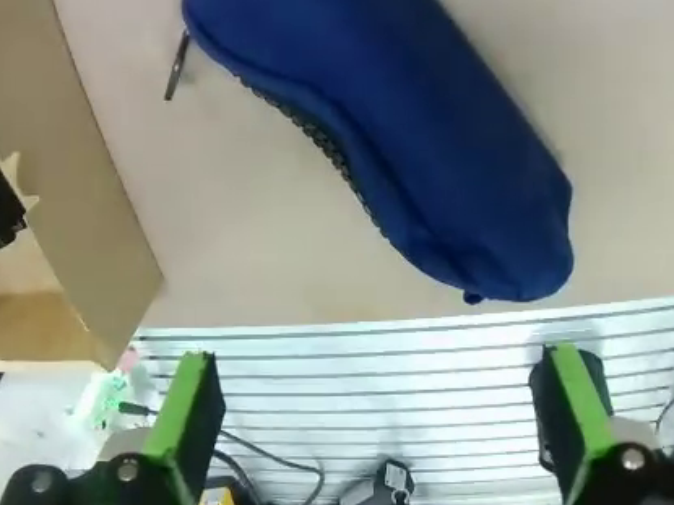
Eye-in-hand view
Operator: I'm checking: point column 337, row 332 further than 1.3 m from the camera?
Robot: no
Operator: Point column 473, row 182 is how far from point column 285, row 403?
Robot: around 47.9 cm
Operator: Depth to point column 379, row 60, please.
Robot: around 19.7 cm
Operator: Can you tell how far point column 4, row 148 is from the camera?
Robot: around 24.0 cm
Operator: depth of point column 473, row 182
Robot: around 21.9 cm
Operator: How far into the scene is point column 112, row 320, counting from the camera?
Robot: around 31.5 cm
